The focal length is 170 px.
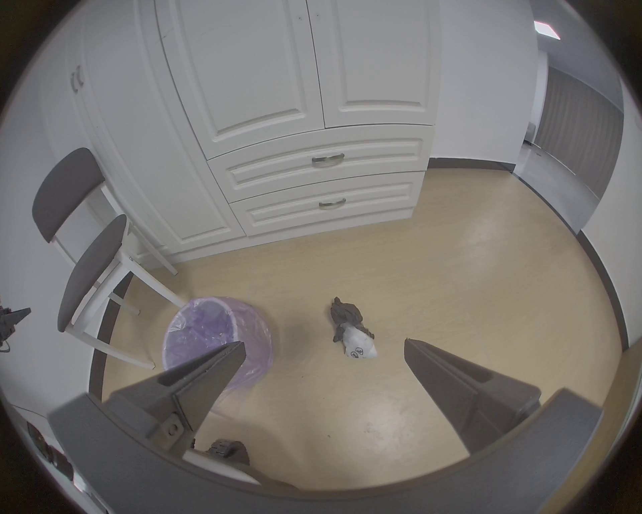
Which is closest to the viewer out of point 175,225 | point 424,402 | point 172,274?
point 424,402

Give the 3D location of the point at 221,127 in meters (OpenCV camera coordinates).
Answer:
(-0.299, -0.389, 0.400)

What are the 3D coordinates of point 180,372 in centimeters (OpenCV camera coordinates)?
(-5.2, 4.3, 4.6)

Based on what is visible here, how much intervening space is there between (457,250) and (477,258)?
4.10 inches

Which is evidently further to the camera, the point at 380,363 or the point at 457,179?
the point at 457,179

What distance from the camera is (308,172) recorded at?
566 mm

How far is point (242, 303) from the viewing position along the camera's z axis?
427 mm

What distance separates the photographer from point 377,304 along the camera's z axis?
1.861 ft

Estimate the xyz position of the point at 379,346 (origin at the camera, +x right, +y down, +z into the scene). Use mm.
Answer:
(180, 271, 481)

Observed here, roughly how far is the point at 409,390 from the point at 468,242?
0.696 meters

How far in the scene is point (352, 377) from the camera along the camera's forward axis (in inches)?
17.21

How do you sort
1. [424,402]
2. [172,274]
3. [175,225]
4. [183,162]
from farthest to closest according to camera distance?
1. [172,274]
2. [175,225]
3. [183,162]
4. [424,402]

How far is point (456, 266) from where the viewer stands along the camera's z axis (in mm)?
608

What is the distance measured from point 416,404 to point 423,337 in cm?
20.7

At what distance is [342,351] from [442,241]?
25.17 inches

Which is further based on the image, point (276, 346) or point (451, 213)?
point (451, 213)

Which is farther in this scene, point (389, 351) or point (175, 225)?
point (175, 225)

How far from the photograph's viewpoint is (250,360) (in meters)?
0.323

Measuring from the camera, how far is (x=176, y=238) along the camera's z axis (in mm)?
683

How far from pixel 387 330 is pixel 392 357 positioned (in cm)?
8.4

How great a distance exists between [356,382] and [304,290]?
355mm

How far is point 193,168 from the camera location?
1.551ft

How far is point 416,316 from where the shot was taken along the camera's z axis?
0.518 metres
